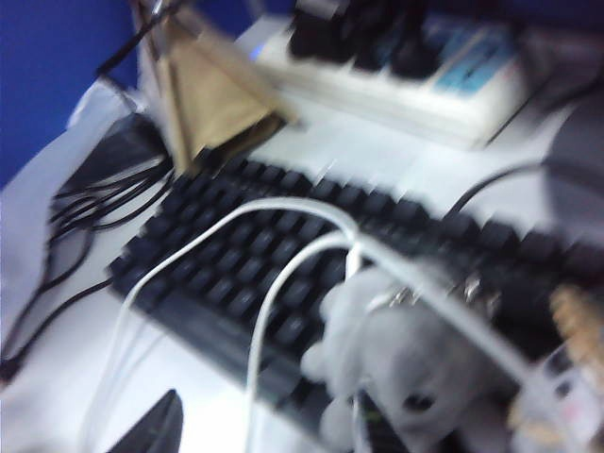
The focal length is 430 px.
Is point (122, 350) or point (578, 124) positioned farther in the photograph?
point (122, 350)

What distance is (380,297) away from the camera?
146 mm

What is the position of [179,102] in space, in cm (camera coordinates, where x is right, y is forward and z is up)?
(-9.9, 33.5, 9.6)

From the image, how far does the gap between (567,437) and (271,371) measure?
0.442 ft

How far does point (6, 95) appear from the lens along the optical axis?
0.424 m

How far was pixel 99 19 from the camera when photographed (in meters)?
0.457

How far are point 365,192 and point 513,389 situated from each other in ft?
0.442

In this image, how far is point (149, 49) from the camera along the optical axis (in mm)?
321

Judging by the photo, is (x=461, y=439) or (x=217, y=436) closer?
(x=461, y=439)

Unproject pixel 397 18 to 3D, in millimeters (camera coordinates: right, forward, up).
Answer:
(74, 353, 169)

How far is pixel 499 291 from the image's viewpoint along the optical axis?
7.45 inches

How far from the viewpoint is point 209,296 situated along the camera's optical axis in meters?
0.255

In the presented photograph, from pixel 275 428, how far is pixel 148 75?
1.001 ft

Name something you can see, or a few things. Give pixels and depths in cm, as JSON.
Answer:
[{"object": "power strip", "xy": [438, 108], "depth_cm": 30.5}]

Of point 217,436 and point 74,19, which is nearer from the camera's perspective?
point 217,436

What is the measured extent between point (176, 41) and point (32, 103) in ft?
0.761

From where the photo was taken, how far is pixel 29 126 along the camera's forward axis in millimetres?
448

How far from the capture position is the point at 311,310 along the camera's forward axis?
22.4 centimetres
